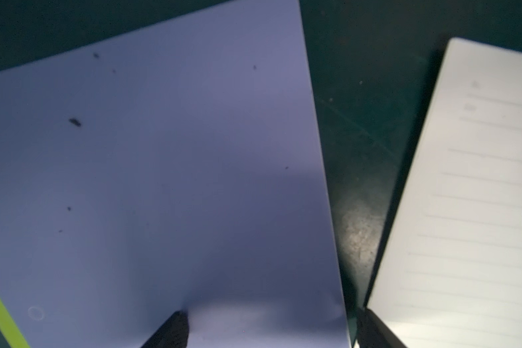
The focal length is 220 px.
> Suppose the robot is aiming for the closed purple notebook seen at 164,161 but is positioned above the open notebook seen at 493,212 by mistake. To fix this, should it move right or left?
left
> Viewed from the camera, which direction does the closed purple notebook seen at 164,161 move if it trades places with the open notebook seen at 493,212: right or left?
right
